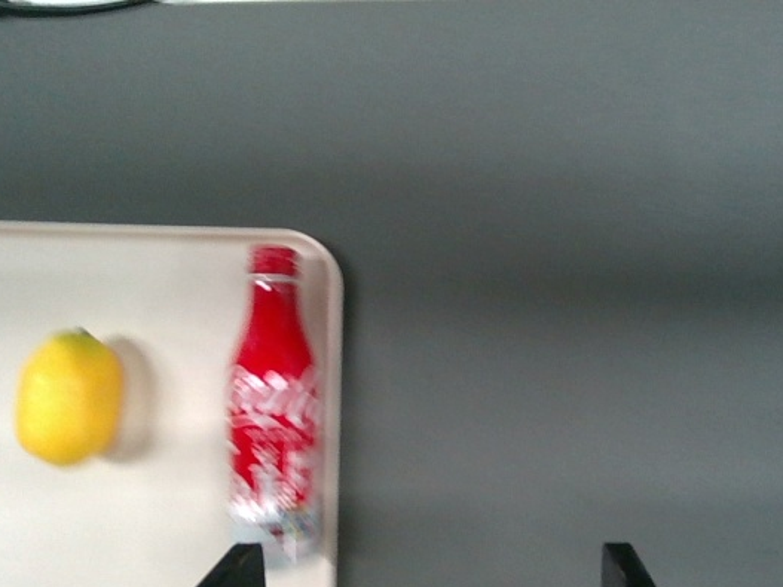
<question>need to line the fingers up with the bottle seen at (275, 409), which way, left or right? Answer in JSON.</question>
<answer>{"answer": "left"}</answer>
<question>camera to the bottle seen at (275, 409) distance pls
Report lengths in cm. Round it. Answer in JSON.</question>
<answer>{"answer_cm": 33}</answer>
